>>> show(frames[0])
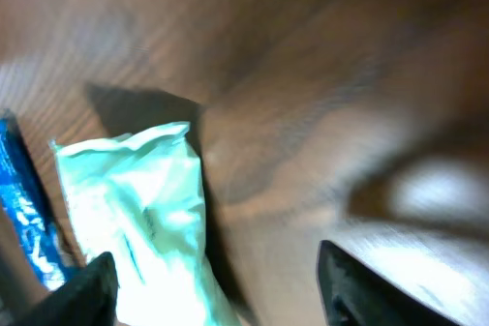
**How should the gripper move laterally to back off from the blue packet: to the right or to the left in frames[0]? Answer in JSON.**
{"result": "right"}

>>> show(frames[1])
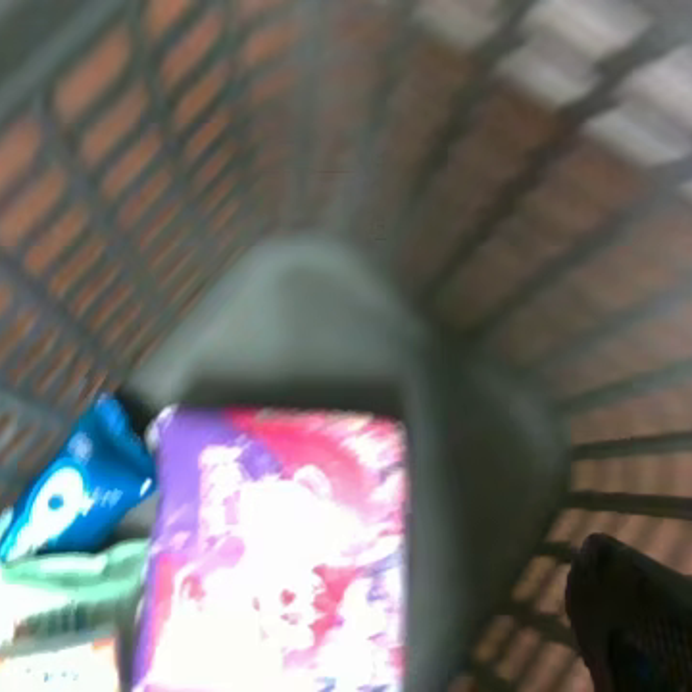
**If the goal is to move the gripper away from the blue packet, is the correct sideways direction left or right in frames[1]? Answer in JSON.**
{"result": "right"}

